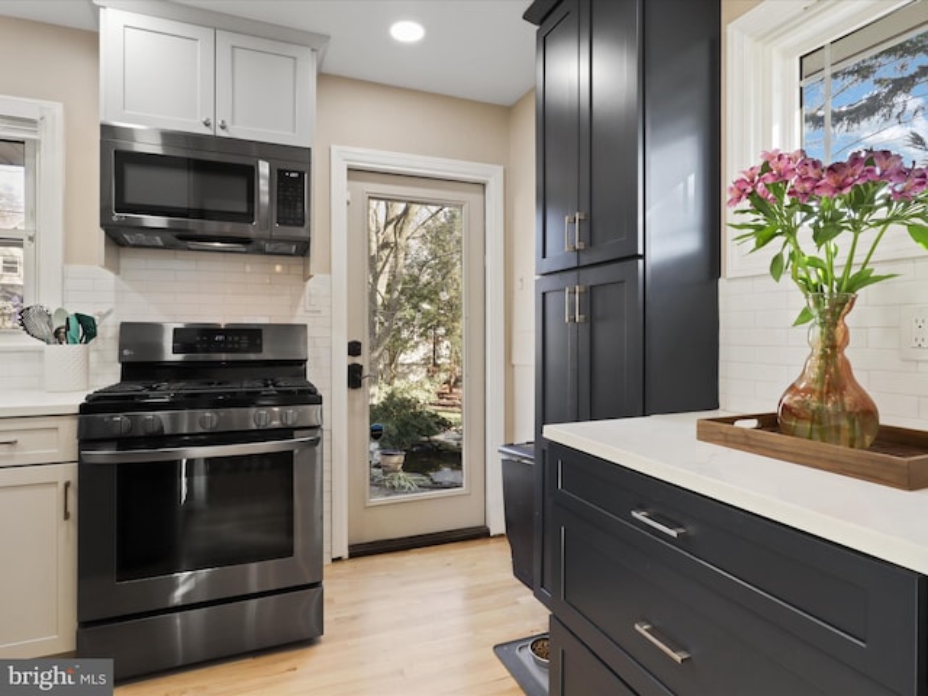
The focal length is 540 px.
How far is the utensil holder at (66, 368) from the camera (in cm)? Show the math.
Endpoints: (66, 344), (66, 392)
Actual size ≈ 19.8 cm
Size in the image = 392 - 344 = 48 px
Depth = focal length · actual size / size in the image = 540 · 19.8 / 48 = 222.8 cm
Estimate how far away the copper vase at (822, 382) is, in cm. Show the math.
Endpoints: (836, 294), (836, 445)
Actual size ≈ 28.7 cm
Size in the image = 445 - 294 = 151 px
Depth = focal length · actual size / size in the image = 540 · 28.7 / 151 = 102.6 cm
